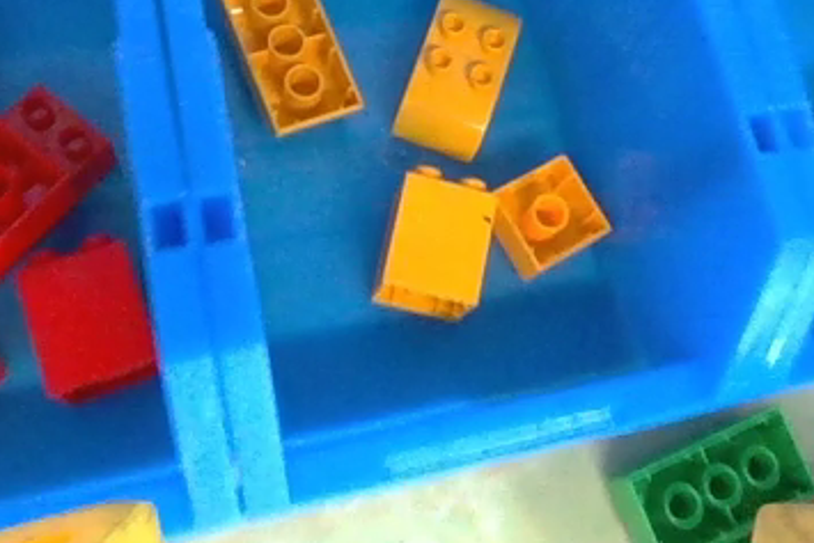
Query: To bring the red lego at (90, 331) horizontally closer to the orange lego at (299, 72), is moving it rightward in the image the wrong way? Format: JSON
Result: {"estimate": "no"}
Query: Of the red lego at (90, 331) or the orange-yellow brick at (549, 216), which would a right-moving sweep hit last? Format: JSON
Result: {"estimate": "the orange-yellow brick"}
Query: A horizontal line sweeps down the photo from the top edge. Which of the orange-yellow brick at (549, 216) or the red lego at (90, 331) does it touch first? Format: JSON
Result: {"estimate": "the orange-yellow brick"}
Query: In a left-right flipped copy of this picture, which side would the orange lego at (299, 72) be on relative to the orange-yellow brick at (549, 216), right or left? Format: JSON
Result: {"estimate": "right"}
